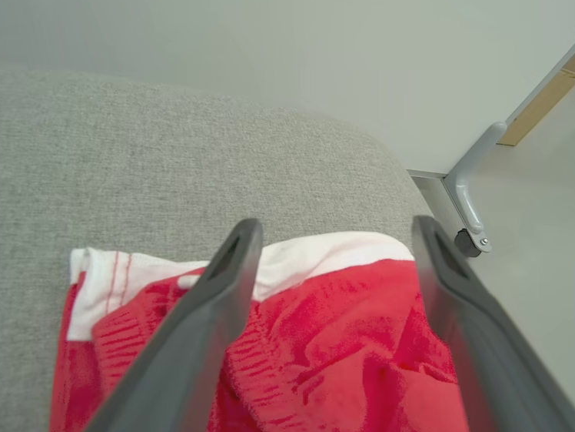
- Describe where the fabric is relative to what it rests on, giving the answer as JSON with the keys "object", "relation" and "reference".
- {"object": "red and white fabric", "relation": "on", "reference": "grey textured surface"}
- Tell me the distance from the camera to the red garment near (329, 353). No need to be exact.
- 141 mm.
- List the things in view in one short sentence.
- In view are red and white fabric, a grey textured surface, two gripper fingers, a pale wall and a metal leg with a dark tip.
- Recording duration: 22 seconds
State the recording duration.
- 22 seconds
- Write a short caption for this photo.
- A gripper reaches toward a crumpled piece of fabric on a padded surface.
